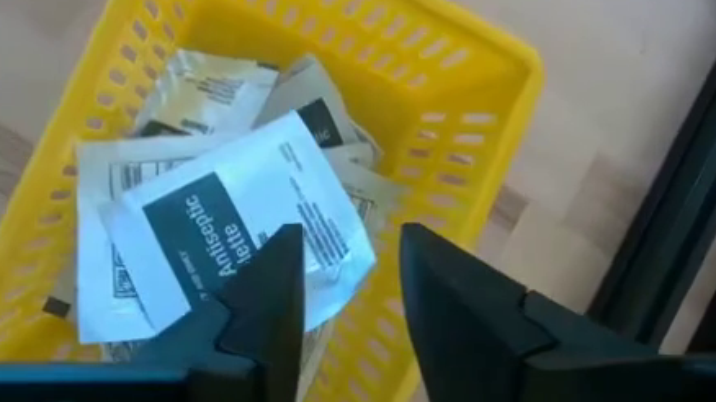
If I'm looking through this camera, how far away is the point at (332, 231)?
a. 25 cm b. 8 cm c. 14 cm d. 4 cm
c. 14 cm
Give me the range from the camera to the point at (237, 67).
a. 7 cm b. 24 cm c. 10 cm d. 16 cm
d. 16 cm
Depth comparison between the point at (402, 72) and the point at (399, 20): which is farther?
a. the point at (399, 20) b. the point at (402, 72)
b. the point at (402, 72)
Work out how far the point at (519, 330) is from the camera's viewpoint.
a. 1 cm b. 3 cm c. 7 cm
c. 7 cm
Nearer to camera: the point at (134, 218), or the point at (576, 156)?
a. the point at (134, 218) b. the point at (576, 156)
a. the point at (134, 218)
How much is the distance from the point at (134, 218) to the point at (402, 72)?
a. 10 cm b. 6 cm
a. 10 cm
